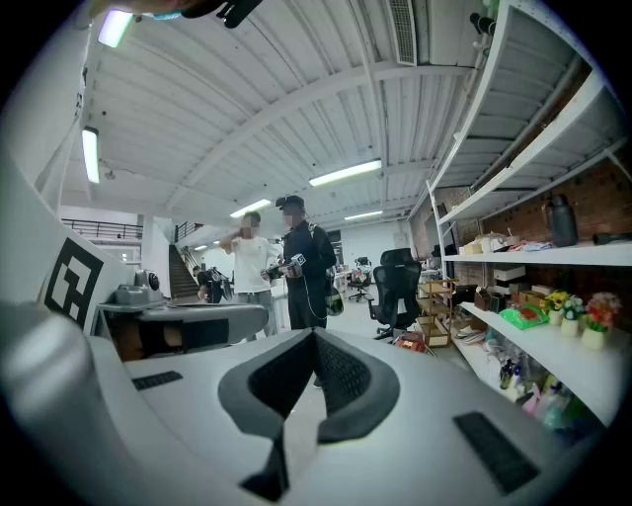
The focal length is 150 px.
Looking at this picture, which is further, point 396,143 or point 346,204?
point 346,204

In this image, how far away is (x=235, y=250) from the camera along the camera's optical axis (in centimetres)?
148.9

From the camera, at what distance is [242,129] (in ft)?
4.62

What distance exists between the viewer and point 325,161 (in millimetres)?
2412

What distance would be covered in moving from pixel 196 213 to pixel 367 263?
4990 millimetres

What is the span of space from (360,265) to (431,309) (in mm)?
2915

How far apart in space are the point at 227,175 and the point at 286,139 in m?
1.37

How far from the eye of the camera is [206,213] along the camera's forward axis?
3643 millimetres

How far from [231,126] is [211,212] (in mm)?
2942

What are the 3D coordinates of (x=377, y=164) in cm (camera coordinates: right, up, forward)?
(95.5, 136.1, 196.2)

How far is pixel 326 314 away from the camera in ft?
3.83

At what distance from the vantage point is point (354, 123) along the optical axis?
1587mm

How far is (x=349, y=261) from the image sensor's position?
481.3 centimetres

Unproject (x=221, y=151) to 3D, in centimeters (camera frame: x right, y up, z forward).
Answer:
(-125.1, 138.6, 158.5)

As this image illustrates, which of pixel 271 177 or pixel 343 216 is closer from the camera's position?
pixel 271 177

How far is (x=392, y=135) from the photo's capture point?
177.8 centimetres

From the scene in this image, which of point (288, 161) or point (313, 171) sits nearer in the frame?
point (288, 161)
